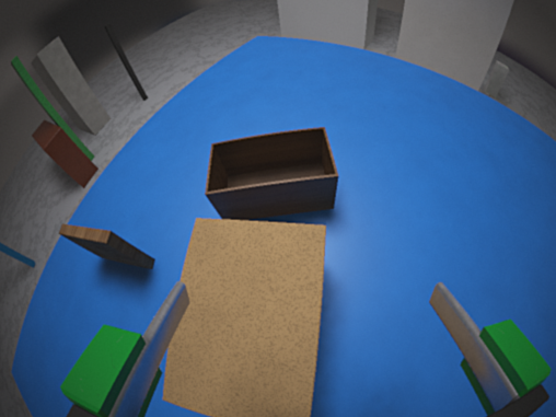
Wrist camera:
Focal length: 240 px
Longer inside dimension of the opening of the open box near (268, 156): 13.3 cm
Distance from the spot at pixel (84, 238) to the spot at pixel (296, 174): 27.8 cm
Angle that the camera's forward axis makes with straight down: 31°
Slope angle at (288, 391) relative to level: 0°
